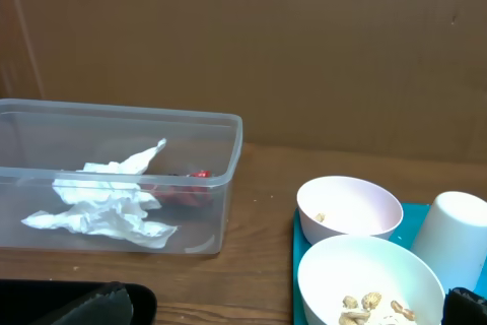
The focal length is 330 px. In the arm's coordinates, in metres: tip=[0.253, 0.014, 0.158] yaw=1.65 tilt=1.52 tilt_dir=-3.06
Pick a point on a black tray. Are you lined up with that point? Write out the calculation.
Black tray: pixel (4, 304)
Going straight down, the gripper lands: below the image
Gap right in the image ~ -0.202 m
Gap up in the image ~ 0.105 m
Image right, in the arm's axes = (cos(yaw), sin(yaw)) = (cos(1.65), sin(1.65)) = (-0.079, 0.997)
Image up, in the arm's axes = (-sin(yaw), cos(yaw)) = (-0.997, -0.079)
Move = gap right * image right + gap up * image up = -0.202 * (-0.079, 0.997) + 0.105 * (-0.997, -0.079) = (-0.089, -0.210) m
Goal = tip + move = (0.253, 0.014) + (-0.089, -0.210) = (0.164, -0.196) m
Length of the move = sqrt((-0.089)**2 + (-0.210)**2) = 0.228 m
Lined up (within 0.02 m)? 0.228 >= 0.02, so no
